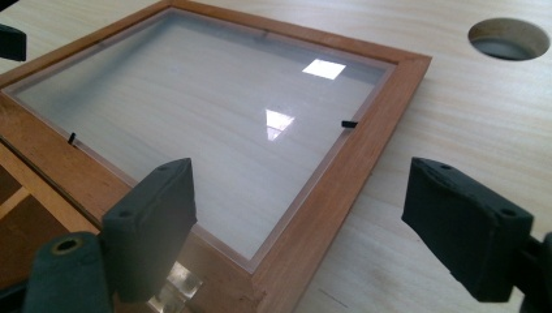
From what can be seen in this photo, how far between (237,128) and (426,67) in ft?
0.438

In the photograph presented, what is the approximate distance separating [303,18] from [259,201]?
0.590ft

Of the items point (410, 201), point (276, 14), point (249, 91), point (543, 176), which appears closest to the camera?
point (410, 201)

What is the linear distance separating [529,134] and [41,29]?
47.0 cm

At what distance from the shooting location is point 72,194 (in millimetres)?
113

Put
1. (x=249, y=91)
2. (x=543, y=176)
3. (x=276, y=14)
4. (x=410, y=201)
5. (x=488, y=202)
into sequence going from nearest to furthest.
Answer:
(x=488, y=202) < (x=410, y=201) < (x=543, y=176) < (x=249, y=91) < (x=276, y=14)

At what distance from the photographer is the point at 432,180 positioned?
80mm

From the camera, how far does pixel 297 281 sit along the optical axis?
0.292ft

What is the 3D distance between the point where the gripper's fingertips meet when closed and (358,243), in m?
0.062

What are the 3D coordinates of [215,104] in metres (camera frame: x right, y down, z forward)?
(-0.046, -0.039, 0.216)

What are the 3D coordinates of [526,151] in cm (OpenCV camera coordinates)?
(14.2, -0.2, 15.9)

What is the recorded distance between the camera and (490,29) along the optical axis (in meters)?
0.215

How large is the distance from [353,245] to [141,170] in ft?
0.474

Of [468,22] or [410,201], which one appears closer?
[410,201]

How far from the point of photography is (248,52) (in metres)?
0.244

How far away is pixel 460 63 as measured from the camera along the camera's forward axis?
0.201 meters

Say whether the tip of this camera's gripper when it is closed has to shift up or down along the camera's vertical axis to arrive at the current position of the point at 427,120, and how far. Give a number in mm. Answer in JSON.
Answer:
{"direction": "up", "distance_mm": 29}

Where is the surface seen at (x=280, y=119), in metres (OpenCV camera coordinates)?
(0.004, -0.026, 0.198)

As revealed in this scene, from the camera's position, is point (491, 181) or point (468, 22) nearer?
point (491, 181)

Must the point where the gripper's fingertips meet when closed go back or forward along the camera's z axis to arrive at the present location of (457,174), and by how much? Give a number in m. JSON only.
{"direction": "back", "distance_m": 0.033}

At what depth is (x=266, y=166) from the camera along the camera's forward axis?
0.589 feet

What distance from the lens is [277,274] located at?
0.091m

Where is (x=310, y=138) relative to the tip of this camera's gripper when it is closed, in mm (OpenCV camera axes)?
(14, -18, 73)

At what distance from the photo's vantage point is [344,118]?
0.190 meters

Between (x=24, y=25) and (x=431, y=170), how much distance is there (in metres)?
0.460

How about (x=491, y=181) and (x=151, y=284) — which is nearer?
(x=151, y=284)

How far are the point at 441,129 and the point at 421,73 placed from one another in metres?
0.039
